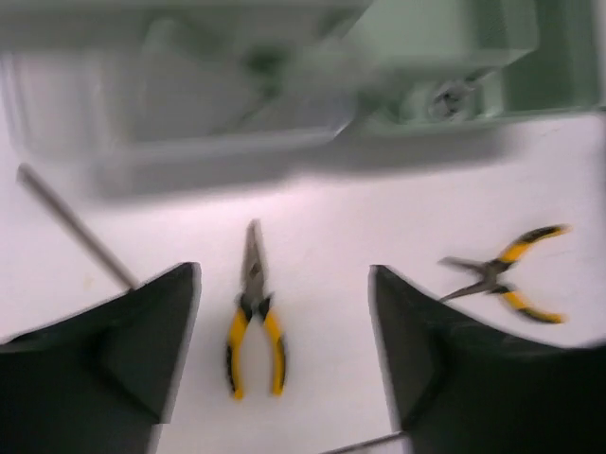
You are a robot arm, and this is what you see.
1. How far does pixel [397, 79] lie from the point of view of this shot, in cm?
It's about 23.4 centimetres away.
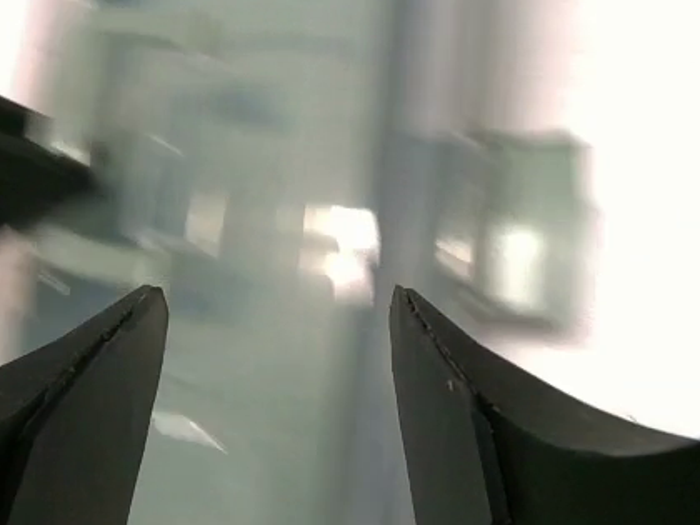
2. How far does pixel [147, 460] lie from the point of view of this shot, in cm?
It's about 24.8 centimetres away.
